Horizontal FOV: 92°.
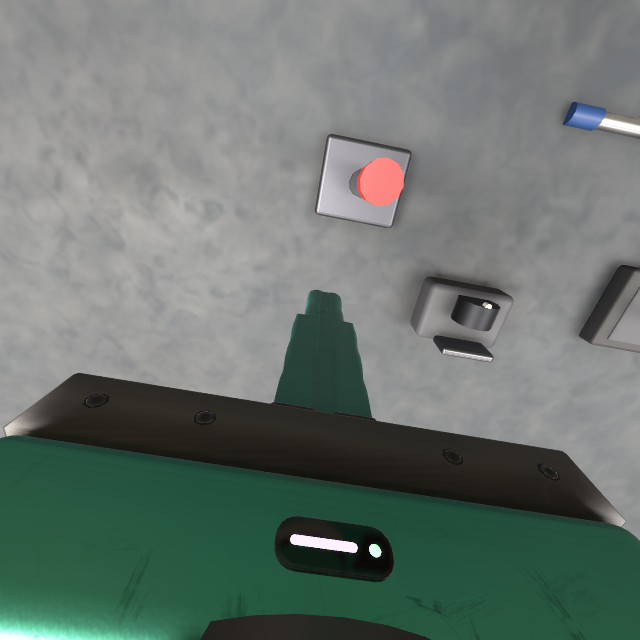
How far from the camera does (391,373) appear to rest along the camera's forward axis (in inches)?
17.26

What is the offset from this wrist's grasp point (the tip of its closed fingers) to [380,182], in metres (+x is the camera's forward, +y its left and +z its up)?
(0.000, -0.039, 0.085)

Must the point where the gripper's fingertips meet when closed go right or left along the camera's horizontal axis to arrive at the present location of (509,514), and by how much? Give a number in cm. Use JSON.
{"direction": "right", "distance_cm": 3.6}

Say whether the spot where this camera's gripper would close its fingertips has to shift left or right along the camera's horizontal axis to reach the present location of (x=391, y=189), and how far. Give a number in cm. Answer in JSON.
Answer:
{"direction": "right", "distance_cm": 4.7}

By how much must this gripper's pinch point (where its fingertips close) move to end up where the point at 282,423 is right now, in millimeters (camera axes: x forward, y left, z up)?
(-136, 10, -33)

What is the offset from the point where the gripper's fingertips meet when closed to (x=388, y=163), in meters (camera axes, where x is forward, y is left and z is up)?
(-0.005, -0.044, 0.096)

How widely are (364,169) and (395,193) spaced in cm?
2.7

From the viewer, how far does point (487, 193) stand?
342 millimetres

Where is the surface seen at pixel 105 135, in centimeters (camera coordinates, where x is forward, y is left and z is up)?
(32.6, 22.8, 19.6)

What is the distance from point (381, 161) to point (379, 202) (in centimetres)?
2.5

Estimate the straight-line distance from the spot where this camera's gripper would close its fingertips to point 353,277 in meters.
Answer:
0.18

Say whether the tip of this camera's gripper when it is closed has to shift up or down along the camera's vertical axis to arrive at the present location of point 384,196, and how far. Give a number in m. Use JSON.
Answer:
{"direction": "up", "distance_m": 0.077}

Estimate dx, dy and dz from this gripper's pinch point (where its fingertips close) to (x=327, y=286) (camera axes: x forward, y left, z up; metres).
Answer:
(0.180, -0.008, 0.034)

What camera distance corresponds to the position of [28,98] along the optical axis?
12.39 inches

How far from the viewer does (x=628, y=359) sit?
42.1 centimetres

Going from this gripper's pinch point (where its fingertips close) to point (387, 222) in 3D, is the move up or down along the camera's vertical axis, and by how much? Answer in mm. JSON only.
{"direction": "up", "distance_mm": 100}

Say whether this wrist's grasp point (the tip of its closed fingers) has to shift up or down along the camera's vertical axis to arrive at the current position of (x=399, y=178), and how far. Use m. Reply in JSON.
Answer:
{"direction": "up", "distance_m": 0.087}

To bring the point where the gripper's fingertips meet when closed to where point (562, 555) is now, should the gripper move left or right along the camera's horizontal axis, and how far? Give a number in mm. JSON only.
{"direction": "right", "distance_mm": 42}

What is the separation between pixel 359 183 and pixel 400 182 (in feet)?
0.09

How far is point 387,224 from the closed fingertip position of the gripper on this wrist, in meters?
0.18
